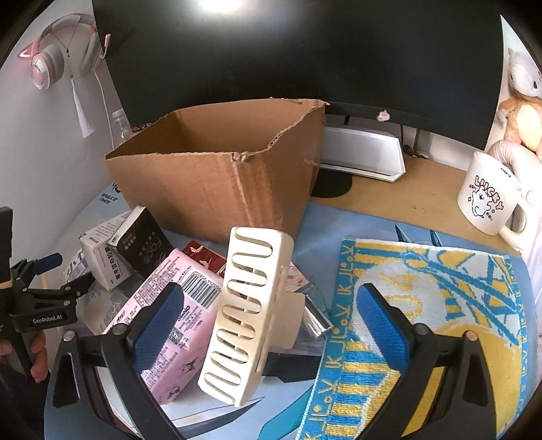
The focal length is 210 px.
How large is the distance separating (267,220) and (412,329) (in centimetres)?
11.4

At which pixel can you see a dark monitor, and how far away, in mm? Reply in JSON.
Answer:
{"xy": [305, 61], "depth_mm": 181}

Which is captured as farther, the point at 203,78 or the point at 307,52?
the point at 203,78

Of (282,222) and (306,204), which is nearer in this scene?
(282,222)

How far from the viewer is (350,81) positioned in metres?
0.18

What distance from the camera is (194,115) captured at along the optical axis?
26.7 centimetres

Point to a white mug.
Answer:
(487,193)

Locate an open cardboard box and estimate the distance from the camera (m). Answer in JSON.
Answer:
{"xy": [224, 173], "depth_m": 0.122}

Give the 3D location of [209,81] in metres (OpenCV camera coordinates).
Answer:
(-0.083, -0.197, 0.227)

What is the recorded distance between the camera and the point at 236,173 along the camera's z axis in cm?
11.8

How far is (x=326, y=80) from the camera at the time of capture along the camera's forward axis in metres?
0.19

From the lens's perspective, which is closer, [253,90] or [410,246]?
[410,246]

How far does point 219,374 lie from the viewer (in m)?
0.09

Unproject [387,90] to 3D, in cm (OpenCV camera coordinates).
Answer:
(13.4, -15.4, 17.4)

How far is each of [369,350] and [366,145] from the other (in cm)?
23.5

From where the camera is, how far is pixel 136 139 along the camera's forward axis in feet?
0.75

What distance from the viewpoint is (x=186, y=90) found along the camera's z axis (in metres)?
0.24

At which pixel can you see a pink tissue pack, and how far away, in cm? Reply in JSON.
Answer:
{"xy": [194, 324], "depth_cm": 11.1}

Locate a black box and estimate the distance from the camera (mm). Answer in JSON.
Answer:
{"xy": [144, 247], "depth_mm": 162}

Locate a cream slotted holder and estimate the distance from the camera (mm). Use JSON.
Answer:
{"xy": [247, 315], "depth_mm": 99}

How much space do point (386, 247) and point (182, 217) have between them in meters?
0.20

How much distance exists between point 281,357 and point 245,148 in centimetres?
26.2

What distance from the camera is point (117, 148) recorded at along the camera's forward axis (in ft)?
0.67
